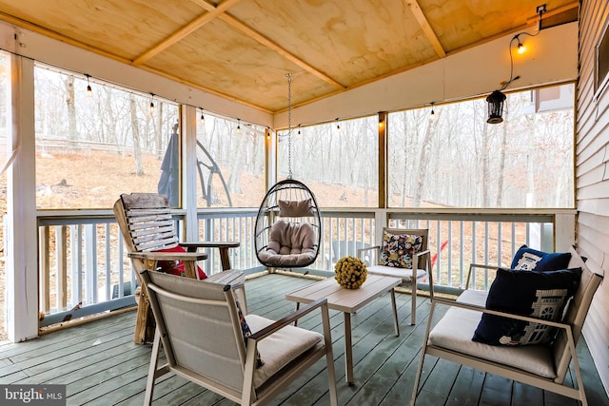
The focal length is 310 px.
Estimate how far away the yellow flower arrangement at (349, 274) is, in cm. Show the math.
Opposite edges: (350, 256), (350, 289)
True size ≈ 27.8 cm
Size in pixels = 289 - 256 = 33 px
Distance from the camera = focal length · true size / size in pixels = 310 · 27.8 / 33 = 261.2 cm
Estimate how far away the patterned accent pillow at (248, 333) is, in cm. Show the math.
Opposite edges: (235, 301), (261, 366)
True size ≈ 29.2 cm
Size in pixels = √((261 - 235)² + (366 - 301)²) = 70 px
Distance from the camera = focal length · true size / size in pixels = 310 · 29.2 / 70 = 129.3 cm
